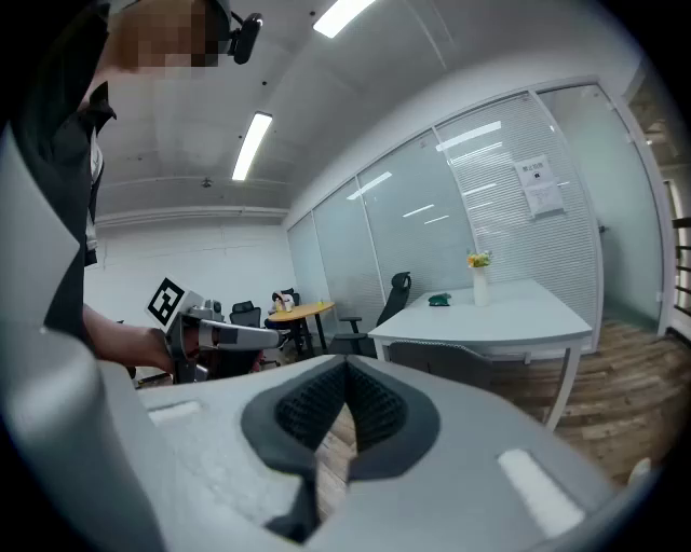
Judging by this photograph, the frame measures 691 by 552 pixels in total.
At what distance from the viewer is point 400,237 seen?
1.776 meters

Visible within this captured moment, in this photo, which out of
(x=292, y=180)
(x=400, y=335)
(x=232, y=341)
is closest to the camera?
(x=232, y=341)

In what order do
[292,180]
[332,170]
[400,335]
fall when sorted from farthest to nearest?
1. [292,180]
2. [332,170]
3. [400,335]

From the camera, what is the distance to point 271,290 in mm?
3297

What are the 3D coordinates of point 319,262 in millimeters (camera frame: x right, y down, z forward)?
(-511, -240, 2892)

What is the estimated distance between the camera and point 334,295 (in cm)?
272.4

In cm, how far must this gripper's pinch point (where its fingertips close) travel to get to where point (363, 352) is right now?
135.2

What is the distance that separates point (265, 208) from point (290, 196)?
26.40 inches

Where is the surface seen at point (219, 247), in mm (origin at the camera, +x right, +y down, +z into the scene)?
(-2626, -586, 2819)

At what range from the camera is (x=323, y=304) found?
237.6 cm

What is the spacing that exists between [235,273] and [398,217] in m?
3.162

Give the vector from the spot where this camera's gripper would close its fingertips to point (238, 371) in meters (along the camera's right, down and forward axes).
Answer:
(-0.149, 0.083, 0.080)

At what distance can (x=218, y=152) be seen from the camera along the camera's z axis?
1958 mm

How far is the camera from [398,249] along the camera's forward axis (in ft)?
5.946

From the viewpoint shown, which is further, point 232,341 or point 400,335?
point 400,335

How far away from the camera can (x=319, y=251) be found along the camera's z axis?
9.344 ft

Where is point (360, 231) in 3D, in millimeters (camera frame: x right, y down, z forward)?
(171, -607, 2158)

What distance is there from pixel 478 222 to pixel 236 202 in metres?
4.165

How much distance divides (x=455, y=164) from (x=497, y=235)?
2.571 feet

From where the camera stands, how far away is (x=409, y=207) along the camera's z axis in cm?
163.7

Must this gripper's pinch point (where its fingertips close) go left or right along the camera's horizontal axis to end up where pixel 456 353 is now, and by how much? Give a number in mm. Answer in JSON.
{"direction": "right", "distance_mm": 363}

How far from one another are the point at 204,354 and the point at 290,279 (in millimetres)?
3596

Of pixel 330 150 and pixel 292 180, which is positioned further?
pixel 292 180

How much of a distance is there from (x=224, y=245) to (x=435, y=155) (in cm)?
383.9

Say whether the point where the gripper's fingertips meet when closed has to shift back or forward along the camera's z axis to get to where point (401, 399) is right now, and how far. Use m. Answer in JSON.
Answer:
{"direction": "back", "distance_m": 0.051}

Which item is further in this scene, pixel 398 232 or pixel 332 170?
pixel 332 170

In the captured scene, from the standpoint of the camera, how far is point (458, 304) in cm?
97.8
